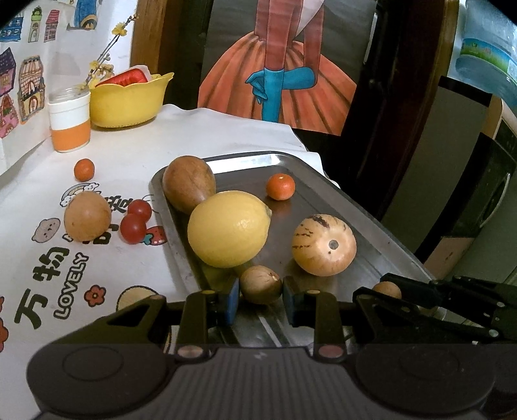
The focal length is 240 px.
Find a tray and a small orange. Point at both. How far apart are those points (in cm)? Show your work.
Tray: at (259, 325), depth: about 15.4 cm
Small orange: at (280, 185), depth: about 25.9 cm
Gap across the image: about 11.4 cm
Depth gap = 25.9 - 15.4 = 10.5 cm
Total distance = sqrt(gap across the image^2 + depth gap^2) = sqrt(11.4^2 + 10.5^2) = 15.5 cm
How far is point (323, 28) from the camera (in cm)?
62.7
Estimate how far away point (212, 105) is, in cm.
76.7
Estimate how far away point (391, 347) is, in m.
0.054
